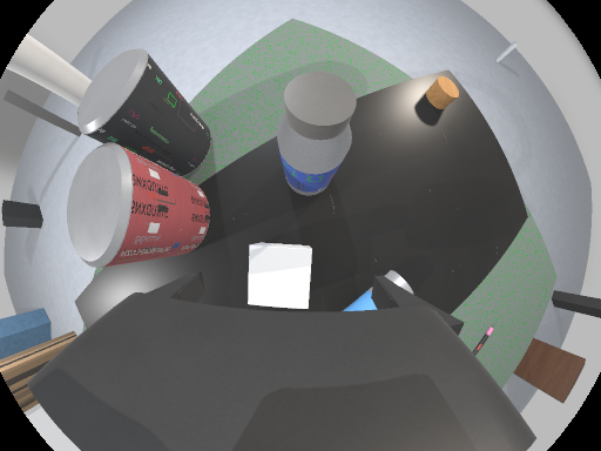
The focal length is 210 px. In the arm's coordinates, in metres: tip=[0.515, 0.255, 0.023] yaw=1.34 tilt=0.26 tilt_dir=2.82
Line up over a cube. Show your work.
Cube: at (279, 275)
Going straight down, the gripper lands at: (287, 279)
Gap right in the image ≈ -0.006 m
Gap up in the image ≈ 0.003 m
Image right, in the arm's axes = (cos(yaw), sin(yaw)) = (cos(1.34), sin(1.34)) = (0.229, 0.973)
Image up, in the arm's axes = (-sin(yaw), cos(yaw)) = (-0.973, 0.229)
Move = gap right × image right + gap up × image up = -0.006 × (0.229, 0.973) + 0.003 × (-0.973, 0.229) = (-0.004, -0.005) m
Target = tip + move = (0.515, 0.255) + (-0.004, -0.005) = (0.511, 0.250) m
Distance to move = √((-0.004)² + (-0.005)²) = 0.006 m
Lined up before the move (within 0.02 m)? 0.006 < 0.02, so yes
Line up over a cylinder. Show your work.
Cylinder: at (441, 93)
Going straight down, the gripper lands at: (287, 279)
Gap right in the image ≈ 0.170 m
Gap up in the image ≈ 0.192 m
Image right, in the arm's axes = (cos(yaw), sin(yaw)) = (cos(1.34), sin(1.34)) = (0.229, 0.973)
Image up, in the arm's axes = (-sin(yaw), cos(yaw)) = (-0.973, 0.229)
Move = gap right × image right + gap up × image up = 0.170 × (0.229, 0.973) + 0.192 × (-0.973, 0.229) = (-0.148, 0.209) m
Target = tip + move = (0.515, 0.255) + (-0.148, 0.209) = (0.367, 0.464) m
Distance to move = √((-0.148)² + 0.209²) = 0.256 m
Lined up before the move (within 0.02 m)? 0.256 ≥ 0.02, so no
